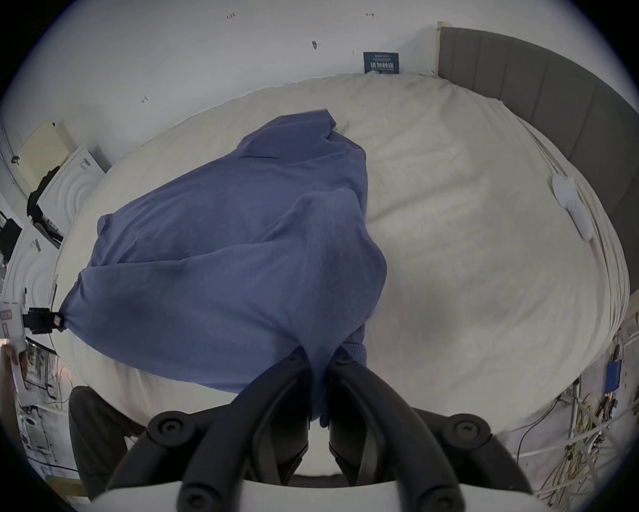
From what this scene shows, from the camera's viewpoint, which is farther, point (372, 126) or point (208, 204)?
point (372, 126)

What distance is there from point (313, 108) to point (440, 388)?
54.0 cm

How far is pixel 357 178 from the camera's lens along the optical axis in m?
0.23

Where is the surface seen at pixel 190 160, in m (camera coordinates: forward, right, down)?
(0.367, -0.293, -0.219)

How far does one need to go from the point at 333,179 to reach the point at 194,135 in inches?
21.46

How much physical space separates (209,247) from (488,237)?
31.8 cm

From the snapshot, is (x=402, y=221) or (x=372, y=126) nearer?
(x=402, y=221)

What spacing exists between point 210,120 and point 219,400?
77.8 cm

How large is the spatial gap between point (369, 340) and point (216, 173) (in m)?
0.34

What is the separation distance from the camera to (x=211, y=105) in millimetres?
784

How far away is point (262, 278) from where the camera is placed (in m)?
0.18

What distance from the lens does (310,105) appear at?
41.1 cm

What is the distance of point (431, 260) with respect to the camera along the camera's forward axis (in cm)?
17.3

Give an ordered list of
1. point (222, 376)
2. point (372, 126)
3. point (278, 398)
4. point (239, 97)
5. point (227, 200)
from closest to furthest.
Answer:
point (278, 398), point (222, 376), point (227, 200), point (372, 126), point (239, 97)

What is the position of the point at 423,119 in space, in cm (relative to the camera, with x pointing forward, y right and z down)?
(30.5, 20.2, -26.9)

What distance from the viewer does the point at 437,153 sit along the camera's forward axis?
0.25 meters

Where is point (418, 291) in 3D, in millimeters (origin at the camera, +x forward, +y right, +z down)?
(161, 86, 30)

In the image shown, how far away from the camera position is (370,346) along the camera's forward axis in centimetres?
14.5

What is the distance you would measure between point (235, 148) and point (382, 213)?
314 millimetres

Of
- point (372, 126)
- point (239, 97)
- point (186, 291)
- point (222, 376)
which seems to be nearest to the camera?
point (222, 376)

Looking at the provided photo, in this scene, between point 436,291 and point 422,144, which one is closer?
point 436,291

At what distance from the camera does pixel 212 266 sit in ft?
0.65

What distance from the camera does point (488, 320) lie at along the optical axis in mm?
132
